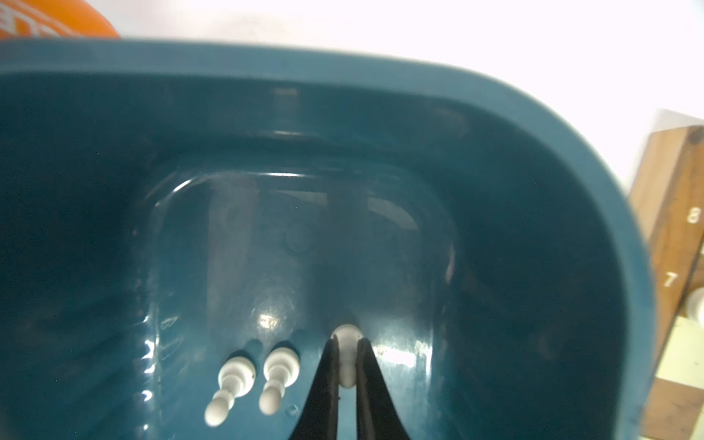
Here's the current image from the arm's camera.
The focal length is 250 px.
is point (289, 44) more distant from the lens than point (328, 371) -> Yes
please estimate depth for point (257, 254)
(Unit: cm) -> ~10.9 centimeters
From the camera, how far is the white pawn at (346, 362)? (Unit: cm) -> ~10.1 centimeters
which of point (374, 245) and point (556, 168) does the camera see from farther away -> Point (374, 245)
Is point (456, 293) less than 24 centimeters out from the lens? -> Yes
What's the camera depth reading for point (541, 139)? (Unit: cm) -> ~4.4 centimeters
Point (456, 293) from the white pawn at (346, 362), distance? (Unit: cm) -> ~5.4 centimeters
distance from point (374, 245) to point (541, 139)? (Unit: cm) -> ~7.3 centimeters
